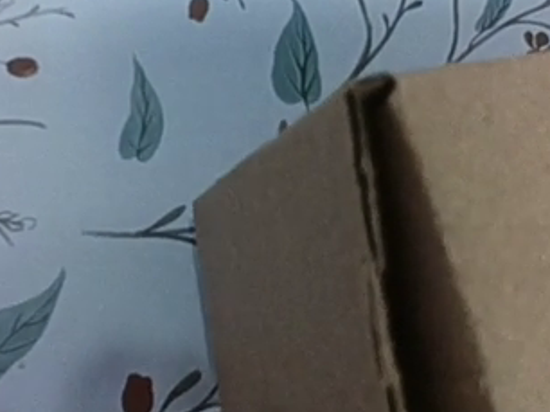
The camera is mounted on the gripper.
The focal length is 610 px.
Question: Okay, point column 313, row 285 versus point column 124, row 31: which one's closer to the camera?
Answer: point column 313, row 285

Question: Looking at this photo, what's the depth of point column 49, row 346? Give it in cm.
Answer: 13.5 cm

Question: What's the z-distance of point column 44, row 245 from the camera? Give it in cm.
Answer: 13.8 cm

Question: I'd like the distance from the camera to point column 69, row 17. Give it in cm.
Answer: 14.8 cm

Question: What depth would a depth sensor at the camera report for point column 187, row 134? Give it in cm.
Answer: 15.2 cm

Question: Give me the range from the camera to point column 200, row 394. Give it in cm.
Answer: 14.2 cm

